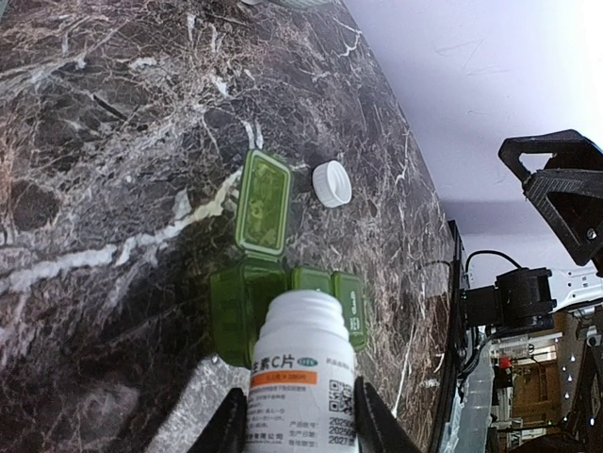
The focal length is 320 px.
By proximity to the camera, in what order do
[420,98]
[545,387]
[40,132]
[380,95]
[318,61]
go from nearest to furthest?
[40,132]
[318,61]
[380,95]
[420,98]
[545,387]

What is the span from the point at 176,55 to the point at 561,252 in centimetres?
77.6

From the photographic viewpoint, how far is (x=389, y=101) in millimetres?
431

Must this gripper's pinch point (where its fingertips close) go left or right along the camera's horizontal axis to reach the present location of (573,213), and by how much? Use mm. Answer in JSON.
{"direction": "right", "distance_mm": 187}

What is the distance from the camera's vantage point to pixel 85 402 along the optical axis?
75 mm

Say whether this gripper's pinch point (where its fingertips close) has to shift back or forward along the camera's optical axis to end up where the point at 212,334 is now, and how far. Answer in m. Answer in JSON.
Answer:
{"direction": "forward", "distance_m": 0.027}

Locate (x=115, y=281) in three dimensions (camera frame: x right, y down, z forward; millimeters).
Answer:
(-59, 18, 95)

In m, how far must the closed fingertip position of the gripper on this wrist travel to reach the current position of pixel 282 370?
0.021

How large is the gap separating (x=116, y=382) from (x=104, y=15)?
149mm

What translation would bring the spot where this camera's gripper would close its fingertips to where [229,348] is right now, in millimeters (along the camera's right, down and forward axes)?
(-26, -11, 17)

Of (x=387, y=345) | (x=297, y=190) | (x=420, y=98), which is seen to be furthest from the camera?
(x=420, y=98)

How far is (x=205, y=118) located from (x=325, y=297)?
0.101m

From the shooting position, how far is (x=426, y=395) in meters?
0.076

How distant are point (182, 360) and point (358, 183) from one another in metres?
0.203

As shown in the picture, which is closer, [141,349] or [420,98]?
[141,349]

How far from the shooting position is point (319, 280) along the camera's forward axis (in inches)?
5.63

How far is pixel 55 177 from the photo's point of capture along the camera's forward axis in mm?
85

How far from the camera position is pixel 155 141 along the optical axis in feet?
0.395

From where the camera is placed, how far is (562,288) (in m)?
0.351

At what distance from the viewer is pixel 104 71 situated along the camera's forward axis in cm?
10.5

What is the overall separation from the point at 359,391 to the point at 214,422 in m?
0.040

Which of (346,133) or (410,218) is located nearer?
(346,133)

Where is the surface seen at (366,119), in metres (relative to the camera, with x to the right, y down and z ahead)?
(0.078, -0.115, 0.327)

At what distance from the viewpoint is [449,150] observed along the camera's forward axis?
54.9 cm

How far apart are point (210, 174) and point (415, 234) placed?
0.286m

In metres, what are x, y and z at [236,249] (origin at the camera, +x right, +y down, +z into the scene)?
(-0.026, 0.010, 0.142)

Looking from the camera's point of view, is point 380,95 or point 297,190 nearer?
point 297,190
